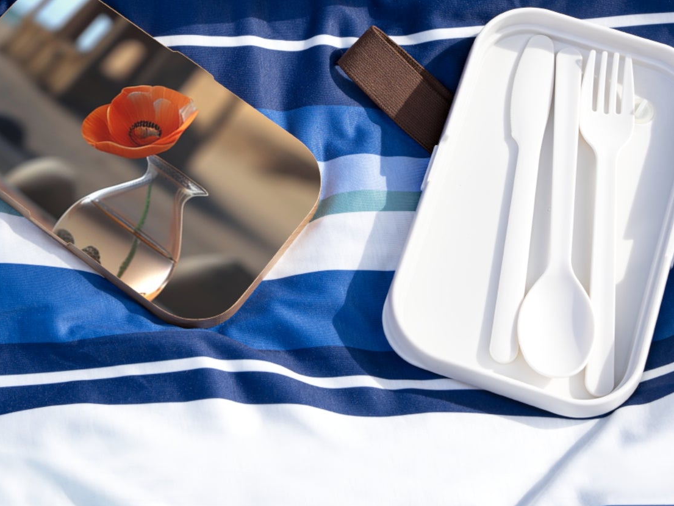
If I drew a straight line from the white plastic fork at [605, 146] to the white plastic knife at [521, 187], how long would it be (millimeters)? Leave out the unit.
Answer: 42
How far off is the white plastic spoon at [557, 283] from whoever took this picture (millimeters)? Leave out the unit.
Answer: 579
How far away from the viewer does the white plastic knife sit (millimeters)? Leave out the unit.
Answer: 596
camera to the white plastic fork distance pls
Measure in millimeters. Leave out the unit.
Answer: 599
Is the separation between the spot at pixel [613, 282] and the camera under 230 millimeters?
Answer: No
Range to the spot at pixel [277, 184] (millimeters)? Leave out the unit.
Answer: 616
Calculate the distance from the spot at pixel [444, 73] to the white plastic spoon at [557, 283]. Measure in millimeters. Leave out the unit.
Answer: 113
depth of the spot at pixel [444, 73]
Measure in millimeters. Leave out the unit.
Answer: 636
